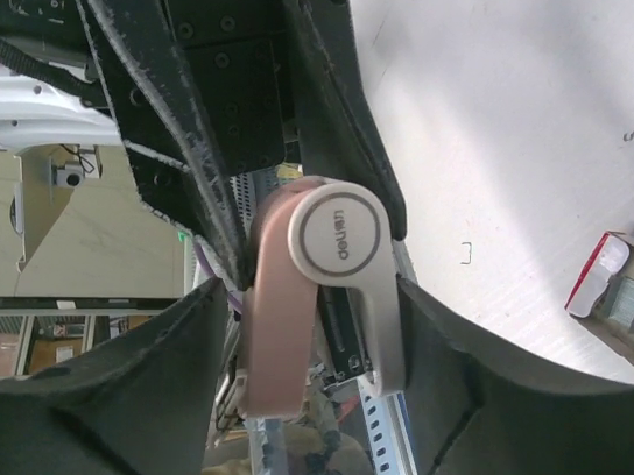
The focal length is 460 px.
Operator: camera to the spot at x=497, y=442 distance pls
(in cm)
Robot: That's 6.4cm.
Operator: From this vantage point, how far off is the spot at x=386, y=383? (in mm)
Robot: Somewhere near 120mm.
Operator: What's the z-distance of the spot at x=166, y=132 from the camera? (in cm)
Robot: Approximately 14.8cm.
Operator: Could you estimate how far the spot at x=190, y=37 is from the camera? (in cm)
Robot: Roughly 15.1cm.
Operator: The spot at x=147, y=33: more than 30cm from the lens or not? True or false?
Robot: False.
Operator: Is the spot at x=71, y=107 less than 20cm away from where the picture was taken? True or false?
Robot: False.
